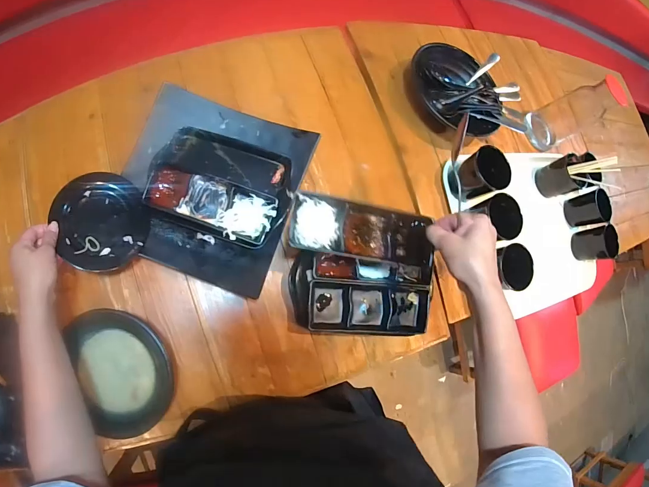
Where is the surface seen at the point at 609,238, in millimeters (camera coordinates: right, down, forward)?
(595, -30, 595)

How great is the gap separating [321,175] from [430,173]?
0.641ft

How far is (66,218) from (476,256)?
1.643 feet

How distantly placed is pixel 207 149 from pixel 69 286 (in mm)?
293

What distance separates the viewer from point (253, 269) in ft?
1.563

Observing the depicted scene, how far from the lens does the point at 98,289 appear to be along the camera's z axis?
458 mm

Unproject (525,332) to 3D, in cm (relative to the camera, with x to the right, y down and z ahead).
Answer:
(62.7, 25.3, 98.6)

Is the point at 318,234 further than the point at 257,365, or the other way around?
the point at 257,365

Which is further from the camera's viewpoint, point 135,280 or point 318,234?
point 135,280

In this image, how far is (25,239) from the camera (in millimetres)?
326

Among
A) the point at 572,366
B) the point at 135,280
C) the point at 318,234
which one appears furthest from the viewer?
the point at 572,366

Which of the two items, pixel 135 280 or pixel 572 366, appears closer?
pixel 135 280

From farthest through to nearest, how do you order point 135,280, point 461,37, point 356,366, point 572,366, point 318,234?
point 572,366 → point 461,37 → point 356,366 → point 135,280 → point 318,234

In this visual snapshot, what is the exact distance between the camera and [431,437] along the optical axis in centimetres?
127.9

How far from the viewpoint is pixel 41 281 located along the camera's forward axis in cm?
30.1

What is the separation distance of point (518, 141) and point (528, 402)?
1.859 ft

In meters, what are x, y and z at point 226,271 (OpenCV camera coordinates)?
(-0.127, 0.036, 0.468)

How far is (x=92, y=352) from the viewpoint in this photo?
391 mm

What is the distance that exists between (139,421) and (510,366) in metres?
0.455

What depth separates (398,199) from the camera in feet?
1.901

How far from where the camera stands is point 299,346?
52.1 centimetres

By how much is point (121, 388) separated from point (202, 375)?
12.2 centimetres

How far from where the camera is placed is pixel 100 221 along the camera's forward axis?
0.422m
